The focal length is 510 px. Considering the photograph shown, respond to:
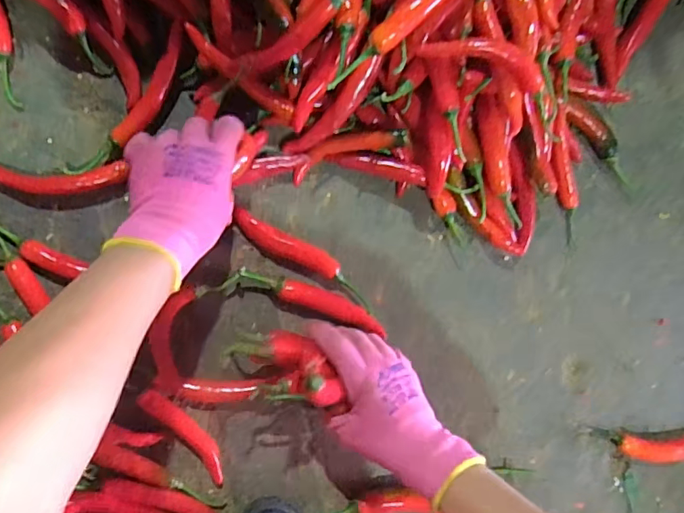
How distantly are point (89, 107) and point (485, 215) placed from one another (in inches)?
16.14

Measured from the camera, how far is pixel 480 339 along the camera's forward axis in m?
0.562

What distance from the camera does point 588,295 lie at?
0.591 m

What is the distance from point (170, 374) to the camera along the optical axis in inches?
18.75

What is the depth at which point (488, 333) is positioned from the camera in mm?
564

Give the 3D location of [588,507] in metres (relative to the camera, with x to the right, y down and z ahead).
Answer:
(0.266, 0.273, 0.575)

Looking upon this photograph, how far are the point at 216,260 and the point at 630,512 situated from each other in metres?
0.535

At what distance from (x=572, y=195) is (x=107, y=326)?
0.484m

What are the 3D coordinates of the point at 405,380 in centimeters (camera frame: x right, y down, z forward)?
(5.4, 10.7, 44.2)

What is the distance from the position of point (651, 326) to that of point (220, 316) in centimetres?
48.5

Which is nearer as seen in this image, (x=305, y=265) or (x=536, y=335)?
(x=305, y=265)

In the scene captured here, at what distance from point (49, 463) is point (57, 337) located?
67mm

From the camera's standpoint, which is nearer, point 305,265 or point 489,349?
point 305,265

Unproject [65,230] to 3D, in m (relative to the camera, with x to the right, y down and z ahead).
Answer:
(-0.269, -0.025, 0.474)

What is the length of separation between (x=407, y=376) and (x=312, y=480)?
0.167 metres

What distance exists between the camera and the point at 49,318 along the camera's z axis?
10.80 inches

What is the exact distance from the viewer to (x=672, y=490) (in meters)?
0.610

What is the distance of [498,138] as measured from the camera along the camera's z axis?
1.696 ft

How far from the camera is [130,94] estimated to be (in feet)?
1.559

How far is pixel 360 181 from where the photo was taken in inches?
20.73

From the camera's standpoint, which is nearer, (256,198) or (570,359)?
(256,198)
